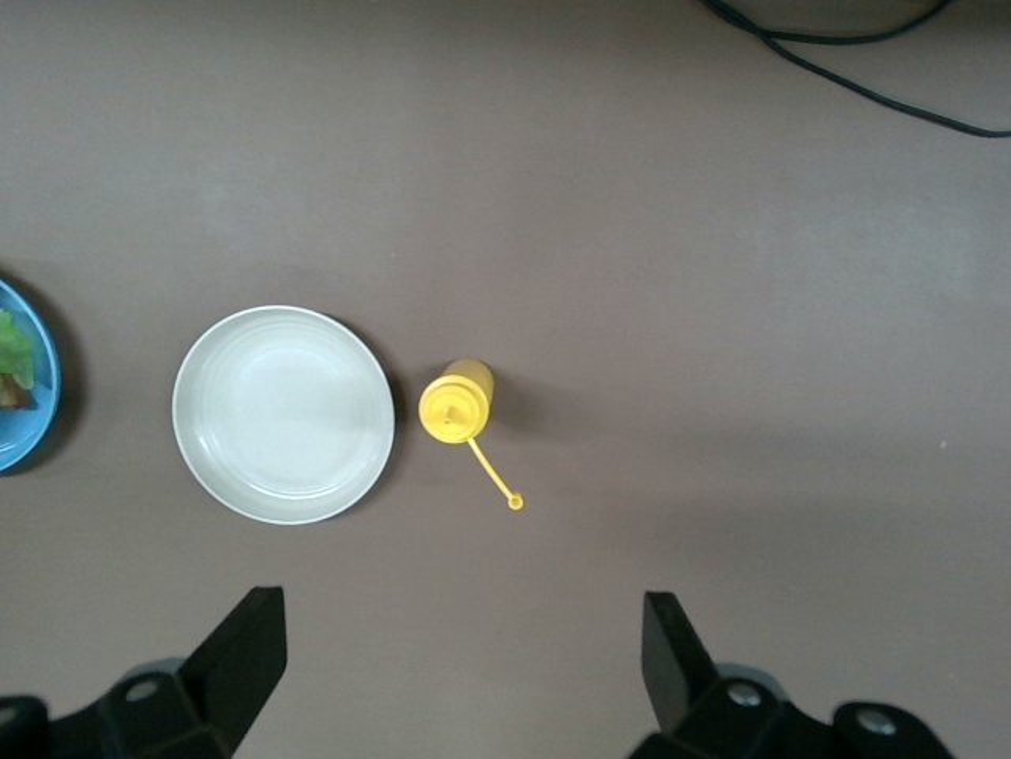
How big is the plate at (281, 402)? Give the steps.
Real span ≈ 19.7 cm
Edge pixels: (203, 335), (363, 495)
Span in pixels = √((363 − 203)² + (495 − 335)²) = 226 px
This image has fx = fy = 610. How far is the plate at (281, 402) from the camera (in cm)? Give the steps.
Depth = focal length × real span ÷ span in pixels = 610 × 19.7 ÷ 226 = 53.2 cm
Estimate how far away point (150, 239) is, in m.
0.54
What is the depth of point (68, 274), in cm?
54.9
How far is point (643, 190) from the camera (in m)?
0.53
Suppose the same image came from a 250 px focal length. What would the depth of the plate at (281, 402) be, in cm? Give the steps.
Depth = focal length × real span ÷ span in pixels = 250 × 19.7 ÷ 226 = 21.8 cm
